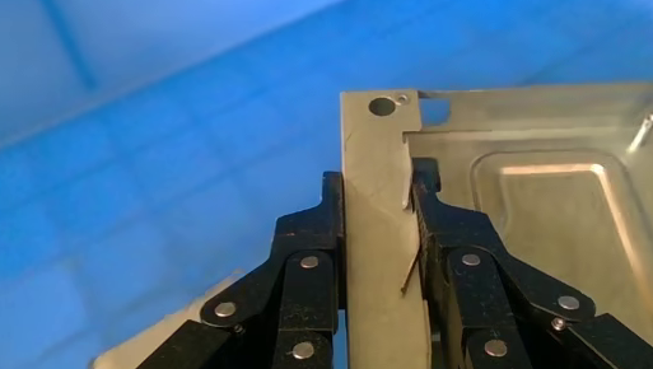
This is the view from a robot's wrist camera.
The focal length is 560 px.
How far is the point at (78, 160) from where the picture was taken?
The range from the camera to the point at (78, 160) is 30.2 cm.
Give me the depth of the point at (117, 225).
Relative to the camera, the point at (117, 225) sits at a depth of 27.0 cm.
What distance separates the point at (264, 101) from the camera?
The point at (264, 101) lies at roughly 31.7 cm from the camera.
